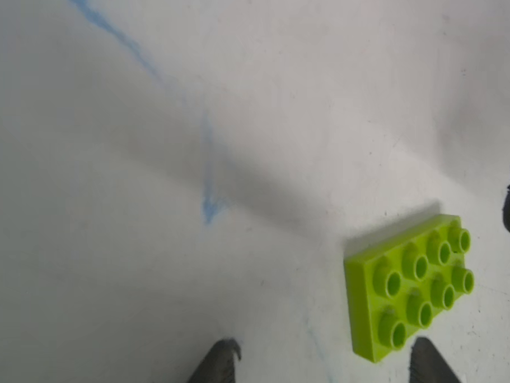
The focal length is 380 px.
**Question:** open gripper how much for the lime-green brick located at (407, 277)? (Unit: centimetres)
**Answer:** about 3.6 cm

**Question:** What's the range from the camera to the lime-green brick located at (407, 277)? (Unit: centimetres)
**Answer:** about 13.5 cm

